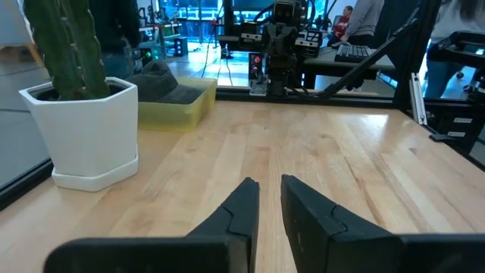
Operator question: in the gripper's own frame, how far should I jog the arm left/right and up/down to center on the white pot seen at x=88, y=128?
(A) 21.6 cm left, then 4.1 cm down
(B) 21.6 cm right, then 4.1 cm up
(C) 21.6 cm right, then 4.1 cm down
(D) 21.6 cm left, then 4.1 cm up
A
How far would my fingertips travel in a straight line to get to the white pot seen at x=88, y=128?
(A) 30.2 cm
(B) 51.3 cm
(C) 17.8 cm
A
